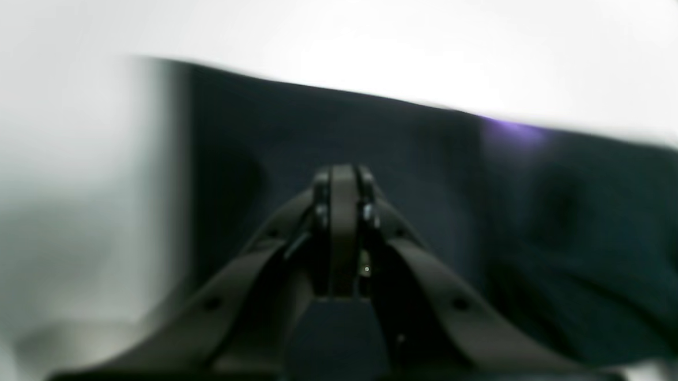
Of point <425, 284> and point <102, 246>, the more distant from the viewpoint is point <102, 246>.
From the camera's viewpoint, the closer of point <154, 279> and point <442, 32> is point <154, 279>.
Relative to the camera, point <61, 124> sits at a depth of 154 mm.
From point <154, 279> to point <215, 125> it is 85 mm.
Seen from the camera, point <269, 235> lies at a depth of 87 mm.
